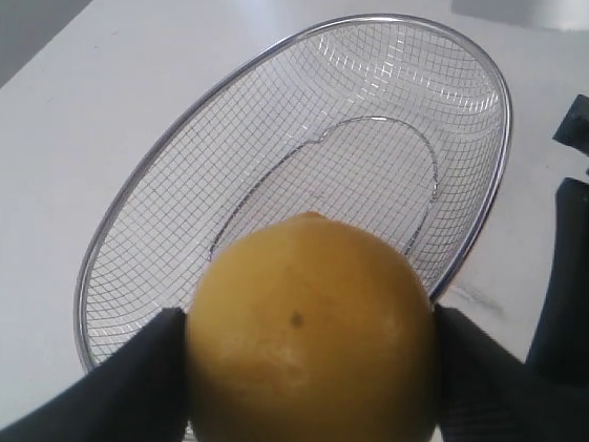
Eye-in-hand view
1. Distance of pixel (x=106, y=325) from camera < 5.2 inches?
no
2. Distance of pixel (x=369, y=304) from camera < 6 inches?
yes
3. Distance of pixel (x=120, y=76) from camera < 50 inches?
yes
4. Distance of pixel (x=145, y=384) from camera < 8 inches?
yes
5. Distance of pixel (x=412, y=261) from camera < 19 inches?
yes
